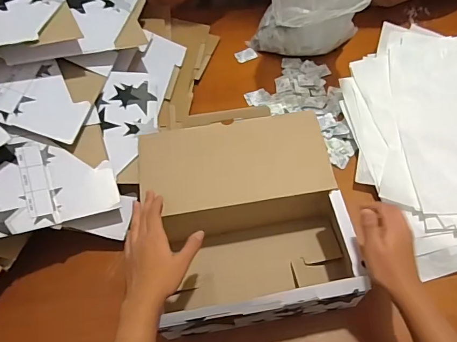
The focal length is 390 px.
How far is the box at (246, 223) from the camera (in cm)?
59.0
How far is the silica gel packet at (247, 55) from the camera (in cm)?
80.7
